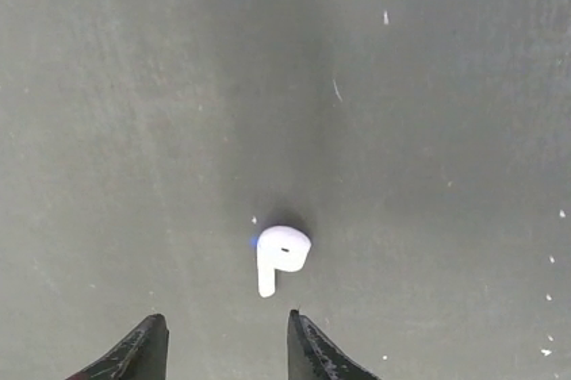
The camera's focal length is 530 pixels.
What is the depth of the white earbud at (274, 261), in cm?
19.9
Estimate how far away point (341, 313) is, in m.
0.200
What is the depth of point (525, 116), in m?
0.152
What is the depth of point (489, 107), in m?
0.154
